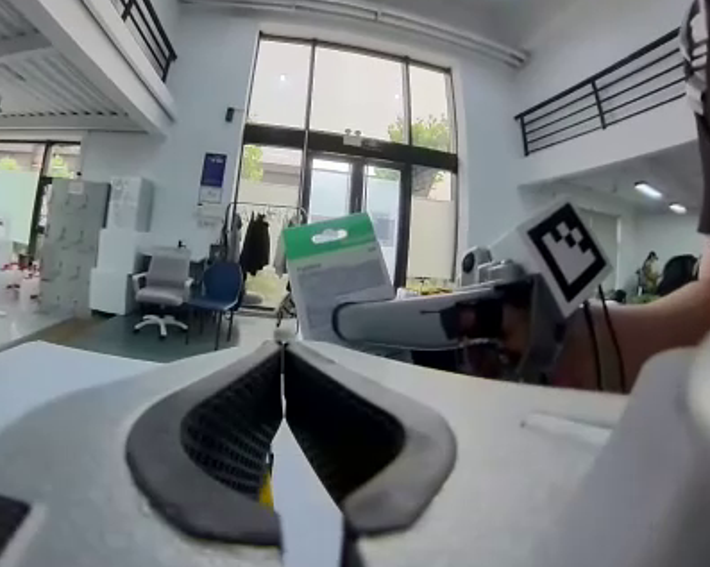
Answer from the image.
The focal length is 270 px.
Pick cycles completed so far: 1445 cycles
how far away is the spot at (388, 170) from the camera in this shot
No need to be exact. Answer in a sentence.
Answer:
The spot at (388, 170) lies at roughly 14 feet from the camera.
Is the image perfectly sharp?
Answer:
No, the image is somewhat soft and blurry, so fine print is hard to read.
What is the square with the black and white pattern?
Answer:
It is a fiducial marker, similar to a QR code, used for visual tracking.
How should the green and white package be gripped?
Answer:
Grip it gently by its sides so the thin packaging isn't crushed.
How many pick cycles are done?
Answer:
1445 pick cycles have been completed so far.
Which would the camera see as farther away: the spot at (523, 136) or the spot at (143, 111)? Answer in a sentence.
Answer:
Between the spot at (523, 136) and the spot at (143, 111), the greater distance from the camera belongs to the spot at (523, 136).
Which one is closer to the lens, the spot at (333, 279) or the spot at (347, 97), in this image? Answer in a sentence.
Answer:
Between the spot at (333, 279) and the spot at (347, 97), the one more in the foreground is the spot at (333, 279).
